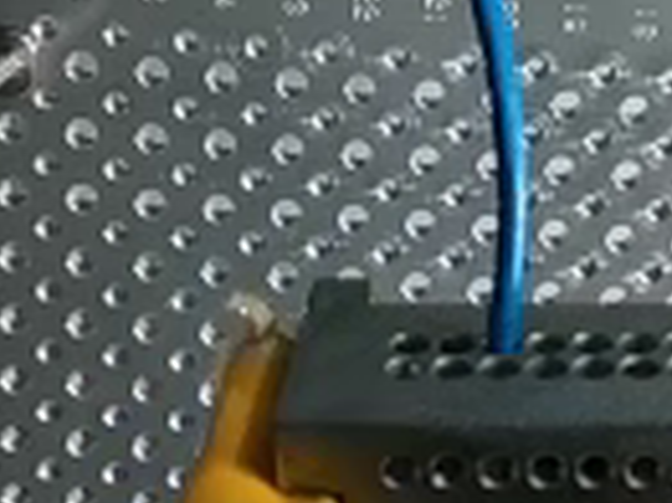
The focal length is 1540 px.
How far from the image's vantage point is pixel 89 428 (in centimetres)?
49.3

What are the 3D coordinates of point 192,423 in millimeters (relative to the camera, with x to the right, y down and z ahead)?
(-44, 53, 491)

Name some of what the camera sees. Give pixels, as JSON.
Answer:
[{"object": "grey connector", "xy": [551, 366]}]

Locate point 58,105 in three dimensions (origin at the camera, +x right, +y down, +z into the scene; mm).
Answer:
(-79, -42, 457)

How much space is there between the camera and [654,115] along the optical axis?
0.440 metres

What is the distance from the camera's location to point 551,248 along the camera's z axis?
0.457m

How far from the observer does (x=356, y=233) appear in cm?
46.2

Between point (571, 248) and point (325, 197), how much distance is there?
0.075 m

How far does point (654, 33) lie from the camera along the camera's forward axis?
0.431 metres

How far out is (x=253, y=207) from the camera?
0.462m

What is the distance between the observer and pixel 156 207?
469 millimetres

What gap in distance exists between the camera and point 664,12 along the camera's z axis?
429 mm
